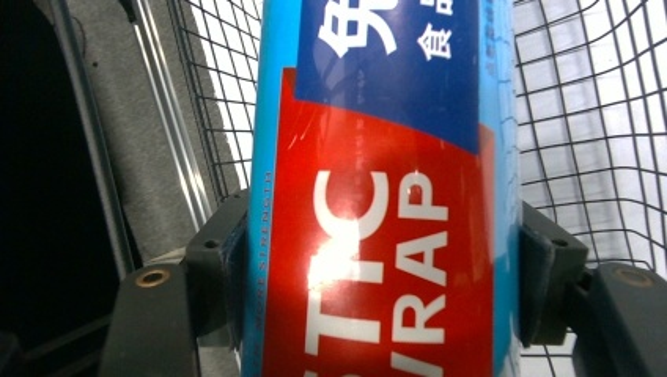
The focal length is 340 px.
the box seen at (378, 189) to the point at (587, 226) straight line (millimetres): 152
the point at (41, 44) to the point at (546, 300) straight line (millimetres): 1492
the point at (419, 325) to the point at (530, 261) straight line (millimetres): 34
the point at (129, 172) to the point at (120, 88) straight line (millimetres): 276
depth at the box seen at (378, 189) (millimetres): 59
